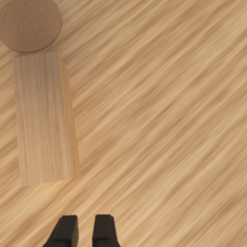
* **farther of the block at (44, 119) and the coaster at (28, 23):** coaster
* **point (95, 11) distance to camera (centimeters):** 30
* **depth of point (151, 152) (centimeters):** 26
* **Distance (point (117, 209), point (222, 74)) (centimeters):** 22
* **point (245, 114) camera range (centimeters):** 27
